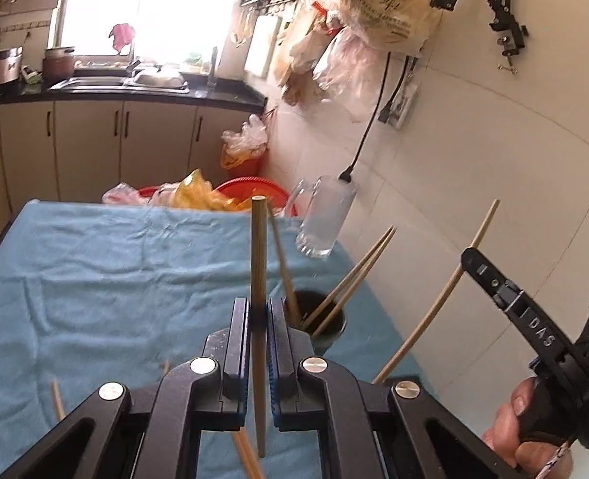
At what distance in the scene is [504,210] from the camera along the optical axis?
1.407 ft

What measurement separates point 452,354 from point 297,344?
566 mm

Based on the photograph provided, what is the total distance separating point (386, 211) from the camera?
2.325 ft

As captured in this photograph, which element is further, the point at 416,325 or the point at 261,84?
the point at 261,84

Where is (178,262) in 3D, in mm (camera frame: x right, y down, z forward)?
(-195, 40, 478)

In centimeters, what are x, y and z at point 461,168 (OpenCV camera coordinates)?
(33.4, -13.4, 50.9)

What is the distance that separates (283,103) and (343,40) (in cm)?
64.3

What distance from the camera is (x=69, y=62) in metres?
1.112

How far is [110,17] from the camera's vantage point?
1.214 metres

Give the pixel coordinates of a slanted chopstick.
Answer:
(443, 295)

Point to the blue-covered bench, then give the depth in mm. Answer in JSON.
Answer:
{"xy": [92, 285], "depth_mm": 368}

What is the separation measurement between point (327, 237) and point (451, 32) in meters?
0.542

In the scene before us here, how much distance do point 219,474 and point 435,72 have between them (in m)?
0.786

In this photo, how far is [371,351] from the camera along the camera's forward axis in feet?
1.493

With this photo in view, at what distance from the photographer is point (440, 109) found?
54.0 cm

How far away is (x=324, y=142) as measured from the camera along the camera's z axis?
0.946m

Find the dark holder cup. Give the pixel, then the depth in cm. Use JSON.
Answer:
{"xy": [336, 327], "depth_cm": 35.5}

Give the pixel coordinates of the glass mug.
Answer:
(325,220)

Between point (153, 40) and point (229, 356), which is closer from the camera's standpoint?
point (229, 356)

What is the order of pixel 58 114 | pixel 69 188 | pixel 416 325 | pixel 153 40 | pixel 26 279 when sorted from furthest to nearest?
1. pixel 153 40
2. pixel 69 188
3. pixel 58 114
4. pixel 416 325
5. pixel 26 279

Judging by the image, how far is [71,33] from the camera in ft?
3.772
